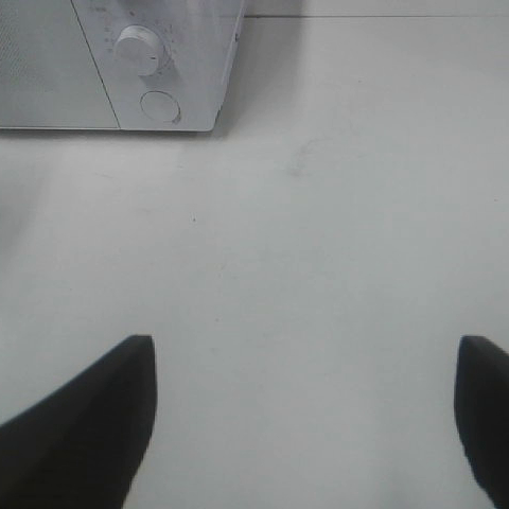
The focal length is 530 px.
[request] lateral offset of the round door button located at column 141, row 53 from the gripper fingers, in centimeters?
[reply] It's 12.8 cm left.
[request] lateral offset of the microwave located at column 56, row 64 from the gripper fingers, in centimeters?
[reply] It's 21.1 cm left.
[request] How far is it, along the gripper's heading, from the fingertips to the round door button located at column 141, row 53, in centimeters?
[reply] About 36.2 cm.
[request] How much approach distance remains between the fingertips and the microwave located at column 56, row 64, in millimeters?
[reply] Something like 394 mm.
